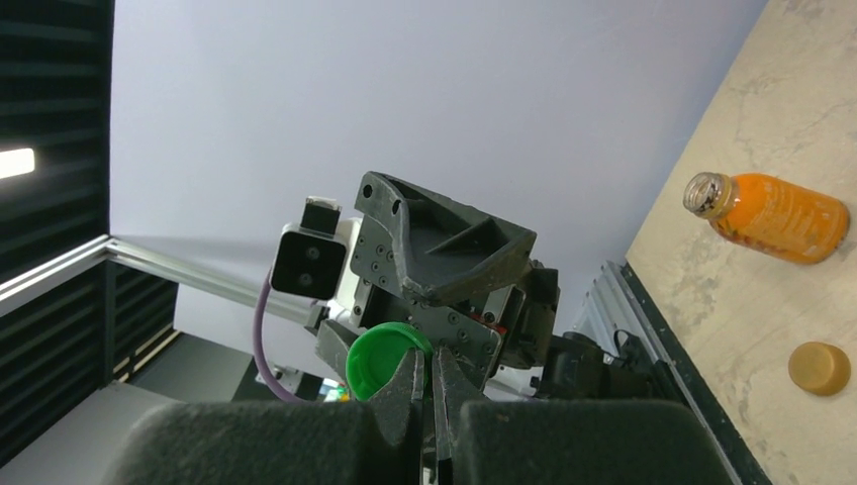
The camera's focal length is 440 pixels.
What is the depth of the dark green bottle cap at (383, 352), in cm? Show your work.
Real span ≈ 2.9 cm
Edge pixels: (347, 379), (416, 330)
Span in pixels = √((416 - 347)² + (379 - 330)²) = 85 px
Distance from the camera = focal length · real span / span in pixels = 440 · 2.9 / 85 = 15.0 cm
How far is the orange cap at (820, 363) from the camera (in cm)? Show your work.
Real span ≈ 4.0 cm
Edge pixels: (811, 393), (827, 343)
Span in pixels = √((827 - 811)² + (393 - 343)²) = 52 px
Distance from the camera = focal length · real span / span in pixels = 440 · 4.0 / 52 = 33.8 cm
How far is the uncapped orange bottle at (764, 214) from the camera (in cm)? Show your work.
Real span ≈ 6.1 cm
Edge pixels: (753, 248), (777, 178)
Span in pixels = √((777 - 753)² + (248 - 178)²) = 74 px
Distance from the camera = focal length · real span / span in pixels = 440 · 6.1 / 74 = 36.3 cm
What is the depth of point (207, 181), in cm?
80.9
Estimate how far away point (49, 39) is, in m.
2.375
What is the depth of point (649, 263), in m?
0.650
